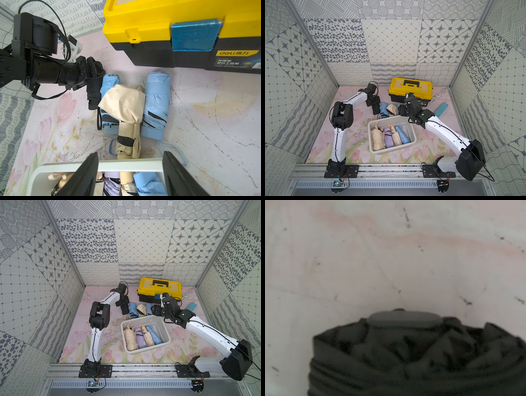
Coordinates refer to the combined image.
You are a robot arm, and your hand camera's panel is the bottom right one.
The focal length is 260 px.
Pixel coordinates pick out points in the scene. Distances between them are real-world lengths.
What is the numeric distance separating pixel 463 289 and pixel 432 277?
13 mm

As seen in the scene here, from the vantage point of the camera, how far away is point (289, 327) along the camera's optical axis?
0.297 feet

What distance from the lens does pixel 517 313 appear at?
3.87 inches

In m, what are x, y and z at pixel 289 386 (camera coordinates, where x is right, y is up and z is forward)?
(-0.036, -0.028, 0.094)

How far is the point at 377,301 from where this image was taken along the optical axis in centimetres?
9.2

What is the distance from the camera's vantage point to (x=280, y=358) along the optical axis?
9.2 cm

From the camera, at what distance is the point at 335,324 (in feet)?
0.301

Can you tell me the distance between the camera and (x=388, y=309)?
0.093 metres

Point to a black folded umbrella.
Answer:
(421, 373)

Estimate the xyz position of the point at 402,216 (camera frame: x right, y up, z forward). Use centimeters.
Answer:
(0.3, 2.6, 8.8)

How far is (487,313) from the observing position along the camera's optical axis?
0.097 metres

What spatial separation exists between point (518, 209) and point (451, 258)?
30mm

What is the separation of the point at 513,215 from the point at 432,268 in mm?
35

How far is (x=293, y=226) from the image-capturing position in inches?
3.34

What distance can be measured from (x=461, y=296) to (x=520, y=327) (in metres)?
0.027
